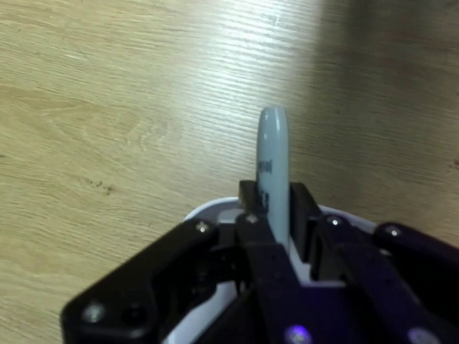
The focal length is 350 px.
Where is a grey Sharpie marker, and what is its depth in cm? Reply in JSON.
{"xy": [272, 134], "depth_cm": 16.2}
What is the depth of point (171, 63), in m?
0.324
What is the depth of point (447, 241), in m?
0.297
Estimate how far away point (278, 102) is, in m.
0.315
